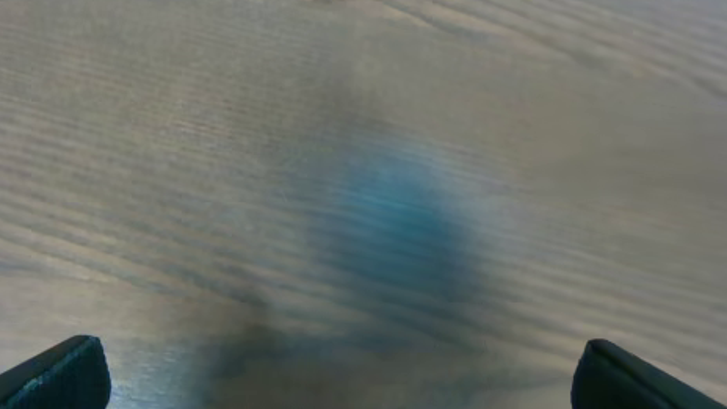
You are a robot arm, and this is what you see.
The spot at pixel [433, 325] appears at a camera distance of 0.222m.
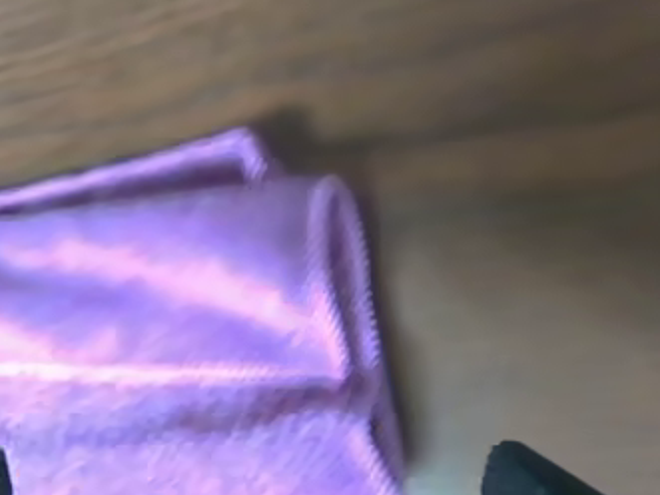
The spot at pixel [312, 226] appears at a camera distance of 0.169m.
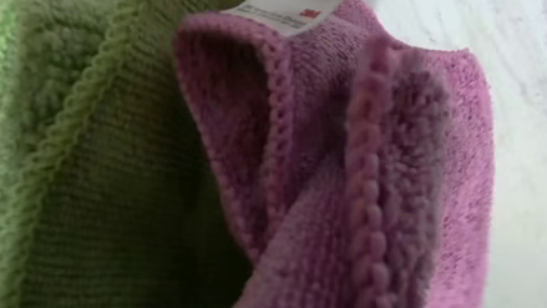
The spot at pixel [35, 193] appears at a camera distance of 0.071m.
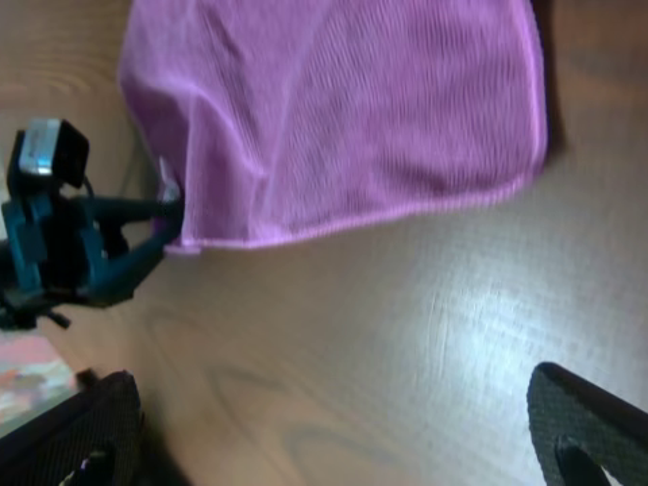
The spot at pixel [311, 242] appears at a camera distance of 0.237m.
